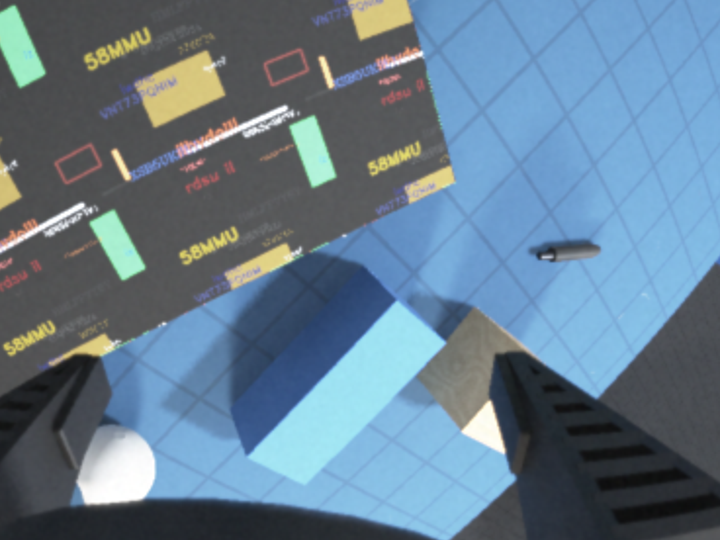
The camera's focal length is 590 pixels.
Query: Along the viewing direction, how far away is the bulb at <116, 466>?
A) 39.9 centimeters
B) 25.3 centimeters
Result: B)
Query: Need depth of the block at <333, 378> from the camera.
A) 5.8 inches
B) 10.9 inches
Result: B)
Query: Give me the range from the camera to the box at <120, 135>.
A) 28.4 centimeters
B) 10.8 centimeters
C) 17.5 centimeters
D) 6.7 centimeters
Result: C)
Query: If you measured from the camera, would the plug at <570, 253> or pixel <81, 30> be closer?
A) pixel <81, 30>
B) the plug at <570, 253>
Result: A)
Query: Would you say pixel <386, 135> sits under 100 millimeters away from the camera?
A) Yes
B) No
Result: B)
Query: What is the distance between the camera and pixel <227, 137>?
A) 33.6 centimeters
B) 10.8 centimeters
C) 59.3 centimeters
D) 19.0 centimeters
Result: D)
